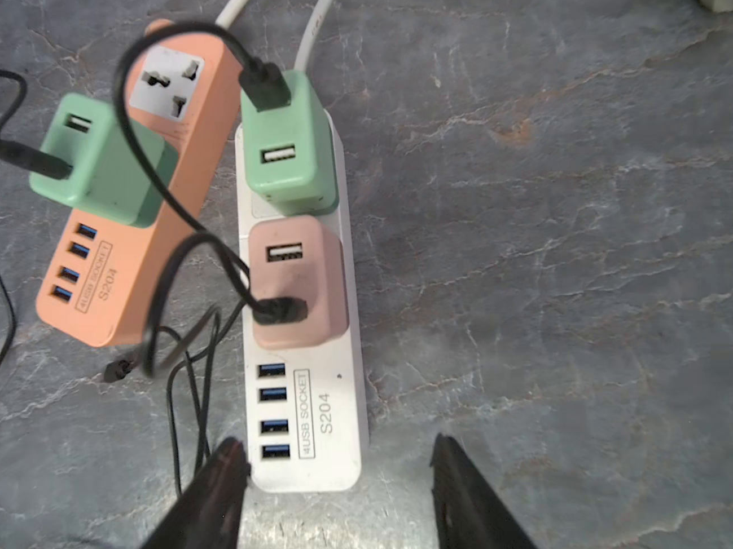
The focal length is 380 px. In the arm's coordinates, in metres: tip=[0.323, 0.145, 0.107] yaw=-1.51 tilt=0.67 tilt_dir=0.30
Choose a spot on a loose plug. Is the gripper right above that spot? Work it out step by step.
Loose plug: at (119, 368)
Going straight down, the gripper lands at: (365, 406)
Offset right in the image ≈ -0.131 m
Offset up in the image ≈ 0.009 m
Image right, in the arm's axes = (cos(yaw), sin(yaw)) = (cos(-1.51), sin(-1.51)) = (0.061, -0.998)
Image up, in the arm's axes = (-sin(yaw), cos(yaw)) = (0.998, 0.061)
Move = offset right × image right + offset up × image up = -0.131 × (0.061, -0.998) + 0.009 × (0.998, 0.061) = (0.001, 0.131) m
New position = tip + move = (0.323, 0.145) + (0.001, 0.131) = (0.324, 0.276) m
Length of the move = √(0.001² + 0.131²) = 0.131 m
Lined up (within 0.02 m)? 0.131 ≥ 0.02, so no
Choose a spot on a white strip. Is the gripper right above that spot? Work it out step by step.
White strip: at (335, 404)
Going straight down, the gripper lands at: (365, 406)
Offset right in the image ≈ -0.011 m
Offset up in the image ≈ 0.002 m
Image right, in the arm's axes = (cos(yaw), sin(yaw)) = (cos(-1.51), sin(-1.51)) = (0.061, -0.998)
Image up, in the arm's axes = (-sin(yaw), cos(yaw)) = (0.998, 0.061)
Move = offset right × image right + offset up × image up = -0.011 × (0.061, -0.998) + 0.002 × (0.998, 0.061) = (0.001, 0.011) m
New position = tip + move = (0.323, 0.145) + (0.001, 0.011) = (0.324, 0.156) m
Length of the move = √(0.001² + 0.011²) = 0.011 m
Lined up (within 0.02 m)? 0.011 < 0.02, so yes
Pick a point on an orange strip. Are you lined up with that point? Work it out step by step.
Orange strip: at (142, 279)
Going straight down, the gripper lands at: (365, 406)
Offset right in the image ≈ -0.110 m
Offset up in the image ≈ 0.051 m
Image right, in the arm's axes = (cos(yaw), sin(yaw)) = (cos(-1.51), sin(-1.51)) = (0.061, -0.998)
Image up, in the arm's axes = (-sin(yaw), cos(yaw)) = (0.998, 0.061)
Move = offset right × image right + offset up × image up = -0.110 × (0.061, -0.998) + 0.051 × (0.998, 0.061) = (0.044, 0.113) m
New position = tip + move = (0.323, 0.145) + (0.044, 0.113) = (0.367, 0.258) m
Length of the move = √(0.044² + 0.113²) = 0.121 m
Lined up (within 0.02 m)? 0.121 ≥ 0.02, so no
